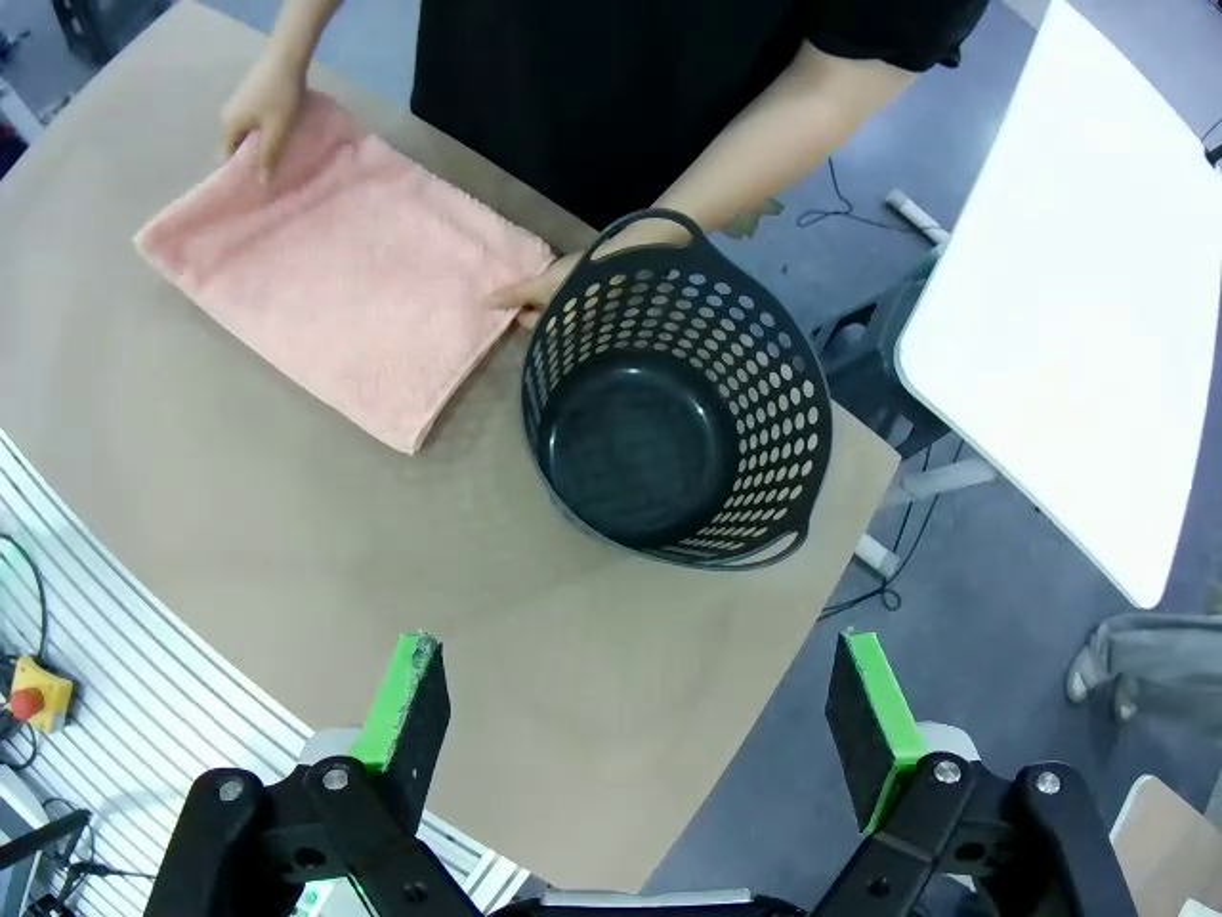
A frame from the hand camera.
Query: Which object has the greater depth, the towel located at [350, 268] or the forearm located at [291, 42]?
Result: The towel
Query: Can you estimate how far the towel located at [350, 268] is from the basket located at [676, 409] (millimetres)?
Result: 371 millimetres
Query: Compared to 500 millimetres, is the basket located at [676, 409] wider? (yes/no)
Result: No
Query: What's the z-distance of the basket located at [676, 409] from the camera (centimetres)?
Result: 71.0 centimetres
